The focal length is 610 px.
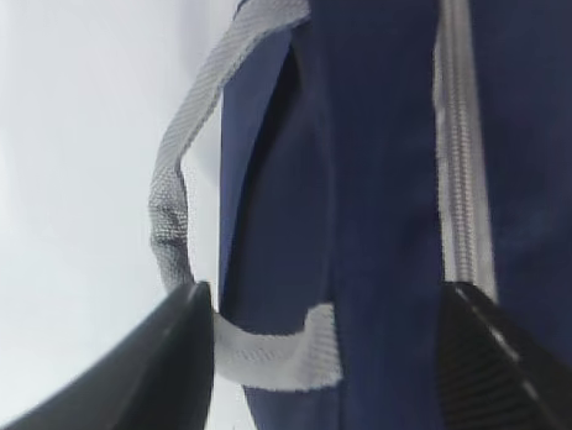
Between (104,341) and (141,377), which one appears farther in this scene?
(104,341)

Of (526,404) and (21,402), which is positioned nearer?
(526,404)

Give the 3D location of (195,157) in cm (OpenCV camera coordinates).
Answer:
(-5.3, -3.4, 35.8)

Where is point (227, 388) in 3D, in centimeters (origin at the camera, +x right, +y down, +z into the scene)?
(-3.3, 10.1, 36.8)

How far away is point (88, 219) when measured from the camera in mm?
366

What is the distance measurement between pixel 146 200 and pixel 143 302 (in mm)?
59

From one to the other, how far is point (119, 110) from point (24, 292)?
118 millimetres

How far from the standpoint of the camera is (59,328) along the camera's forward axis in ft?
1.203

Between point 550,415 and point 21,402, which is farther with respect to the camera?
point 21,402

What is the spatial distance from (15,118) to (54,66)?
38mm

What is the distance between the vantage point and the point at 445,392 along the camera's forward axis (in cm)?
11.5

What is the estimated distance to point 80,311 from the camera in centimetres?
36.7

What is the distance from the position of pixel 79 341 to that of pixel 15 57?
6.74 inches

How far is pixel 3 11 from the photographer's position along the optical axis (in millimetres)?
365

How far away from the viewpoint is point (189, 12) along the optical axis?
362 millimetres

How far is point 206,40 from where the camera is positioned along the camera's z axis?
36.3 cm

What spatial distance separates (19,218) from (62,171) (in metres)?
0.036

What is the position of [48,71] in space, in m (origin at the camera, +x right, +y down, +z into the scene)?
(-0.141, -0.086, 0.365)

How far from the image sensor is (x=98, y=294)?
0.367 metres

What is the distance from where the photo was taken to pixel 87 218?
14.40 inches

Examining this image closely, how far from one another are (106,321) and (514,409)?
1.041ft
